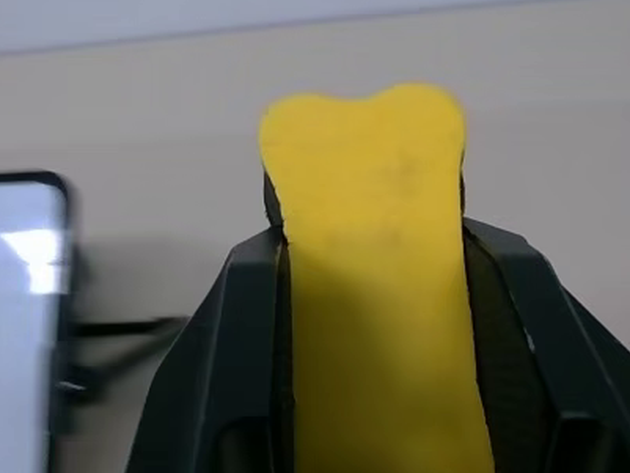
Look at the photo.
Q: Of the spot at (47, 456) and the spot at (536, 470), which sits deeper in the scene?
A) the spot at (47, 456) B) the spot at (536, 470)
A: A
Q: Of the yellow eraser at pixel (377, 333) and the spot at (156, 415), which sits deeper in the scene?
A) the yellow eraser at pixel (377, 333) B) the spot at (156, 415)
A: A
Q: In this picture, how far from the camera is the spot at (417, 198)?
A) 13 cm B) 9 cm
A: B
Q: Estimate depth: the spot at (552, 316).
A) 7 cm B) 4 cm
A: A
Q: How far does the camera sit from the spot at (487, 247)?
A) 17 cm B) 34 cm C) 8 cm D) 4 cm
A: C
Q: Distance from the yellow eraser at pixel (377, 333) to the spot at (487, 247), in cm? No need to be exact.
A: 2 cm.
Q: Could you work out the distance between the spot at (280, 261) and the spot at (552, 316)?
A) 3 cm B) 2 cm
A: A
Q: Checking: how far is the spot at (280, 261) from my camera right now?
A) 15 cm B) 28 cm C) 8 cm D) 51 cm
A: C
